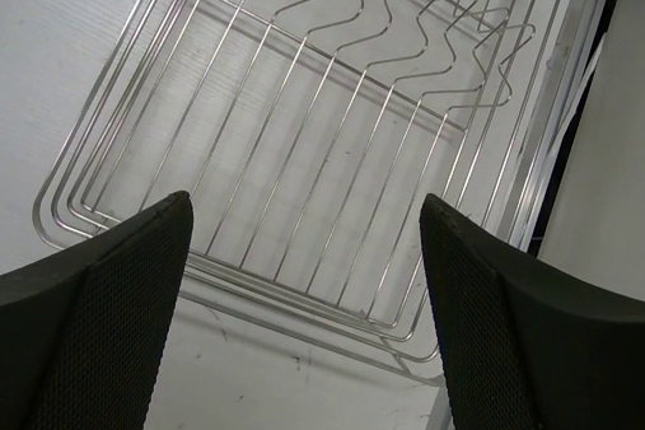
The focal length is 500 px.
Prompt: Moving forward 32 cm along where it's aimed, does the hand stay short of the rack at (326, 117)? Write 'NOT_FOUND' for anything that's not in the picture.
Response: No

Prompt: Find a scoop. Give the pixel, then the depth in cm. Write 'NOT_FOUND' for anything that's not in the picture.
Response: NOT_FOUND

